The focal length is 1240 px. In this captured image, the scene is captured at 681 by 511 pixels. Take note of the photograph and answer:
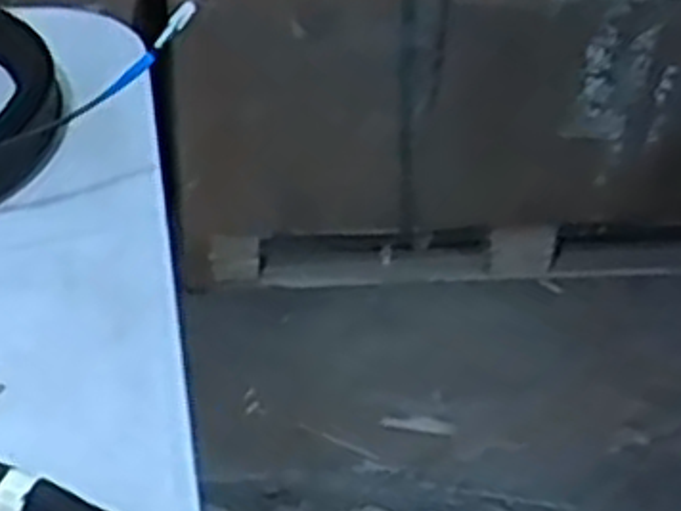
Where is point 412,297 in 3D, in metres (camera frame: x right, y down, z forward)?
(0.100, 0.061, 1.777)

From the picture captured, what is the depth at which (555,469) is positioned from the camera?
1.553m

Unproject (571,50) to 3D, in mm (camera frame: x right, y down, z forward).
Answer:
(285, -254, 1612)

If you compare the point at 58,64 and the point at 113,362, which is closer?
the point at 113,362

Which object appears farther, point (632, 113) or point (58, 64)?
point (632, 113)

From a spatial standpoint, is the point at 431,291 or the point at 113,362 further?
the point at 431,291

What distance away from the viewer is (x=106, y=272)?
0.675 m

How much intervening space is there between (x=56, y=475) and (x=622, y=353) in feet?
4.142

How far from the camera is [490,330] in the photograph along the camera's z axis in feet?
5.704

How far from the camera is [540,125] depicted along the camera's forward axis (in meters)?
1.672

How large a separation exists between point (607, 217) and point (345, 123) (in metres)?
0.433

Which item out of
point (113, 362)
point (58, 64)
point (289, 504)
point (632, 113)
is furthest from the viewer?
point (632, 113)

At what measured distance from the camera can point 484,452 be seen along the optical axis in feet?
5.086

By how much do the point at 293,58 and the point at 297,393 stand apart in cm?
42.3

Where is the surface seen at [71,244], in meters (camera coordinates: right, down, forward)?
(-0.153, -0.007, 0.696)

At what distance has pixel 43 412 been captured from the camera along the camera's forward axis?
0.603m

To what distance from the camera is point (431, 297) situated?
1.775m

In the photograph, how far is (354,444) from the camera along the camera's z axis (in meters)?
1.555

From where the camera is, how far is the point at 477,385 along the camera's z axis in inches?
64.83

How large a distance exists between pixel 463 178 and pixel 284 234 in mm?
255

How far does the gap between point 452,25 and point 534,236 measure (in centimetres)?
38.6

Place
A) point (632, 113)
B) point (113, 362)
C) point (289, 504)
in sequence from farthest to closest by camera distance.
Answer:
point (632, 113) > point (289, 504) > point (113, 362)

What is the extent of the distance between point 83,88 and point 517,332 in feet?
3.329
